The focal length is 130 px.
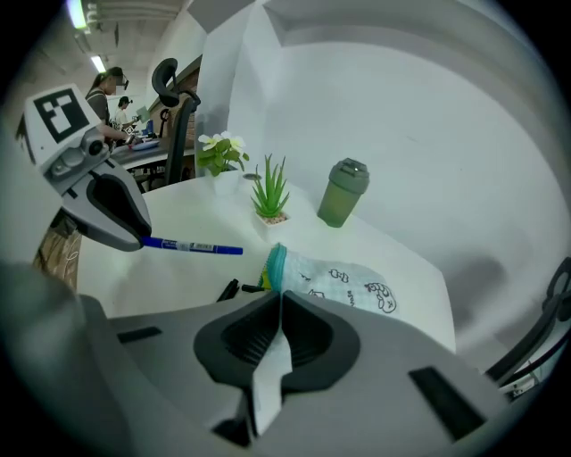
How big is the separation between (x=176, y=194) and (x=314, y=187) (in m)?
0.472

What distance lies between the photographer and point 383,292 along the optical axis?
127mm

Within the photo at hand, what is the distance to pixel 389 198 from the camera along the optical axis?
0.373 m

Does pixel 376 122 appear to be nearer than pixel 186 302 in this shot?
No

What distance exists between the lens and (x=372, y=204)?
16.41 inches

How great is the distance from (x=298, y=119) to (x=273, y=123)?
0.129m

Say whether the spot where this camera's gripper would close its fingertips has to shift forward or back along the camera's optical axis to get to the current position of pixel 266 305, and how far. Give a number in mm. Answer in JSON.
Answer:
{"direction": "back", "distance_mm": 20}

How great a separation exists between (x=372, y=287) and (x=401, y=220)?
39.0 centimetres

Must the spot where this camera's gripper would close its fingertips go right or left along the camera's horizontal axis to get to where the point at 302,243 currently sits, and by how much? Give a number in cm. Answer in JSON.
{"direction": "right", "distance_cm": 4.2}

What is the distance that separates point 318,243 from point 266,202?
0.435 ft

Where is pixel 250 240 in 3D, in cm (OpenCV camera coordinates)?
(-6.0, 2.6, 23.0)

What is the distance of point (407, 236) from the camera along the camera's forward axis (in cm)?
37.2

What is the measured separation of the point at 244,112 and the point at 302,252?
57.6cm

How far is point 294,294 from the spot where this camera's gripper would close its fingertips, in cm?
1.8

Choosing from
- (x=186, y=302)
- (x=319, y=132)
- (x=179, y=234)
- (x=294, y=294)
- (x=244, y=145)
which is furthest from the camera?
(x=319, y=132)

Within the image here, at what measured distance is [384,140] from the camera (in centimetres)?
31.5

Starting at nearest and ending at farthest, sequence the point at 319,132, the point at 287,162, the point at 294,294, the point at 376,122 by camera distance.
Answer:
1. the point at 294,294
2. the point at 376,122
3. the point at 319,132
4. the point at 287,162

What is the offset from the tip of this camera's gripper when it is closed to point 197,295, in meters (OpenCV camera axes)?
(-0.100, 0.034, 0.032)

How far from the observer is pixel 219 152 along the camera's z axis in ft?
0.751

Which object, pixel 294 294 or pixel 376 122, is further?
pixel 376 122

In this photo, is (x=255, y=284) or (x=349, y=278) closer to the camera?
(x=349, y=278)

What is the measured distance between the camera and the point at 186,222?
0.736ft

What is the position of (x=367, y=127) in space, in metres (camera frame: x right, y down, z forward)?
(0.259, -0.309, 0.327)

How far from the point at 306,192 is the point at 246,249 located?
313 millimetres

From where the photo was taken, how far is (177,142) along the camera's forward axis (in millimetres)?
320

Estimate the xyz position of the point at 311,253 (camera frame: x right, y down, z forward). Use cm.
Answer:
(4.9, 5.1, 23.7)

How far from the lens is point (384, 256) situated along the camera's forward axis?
27.1 cm
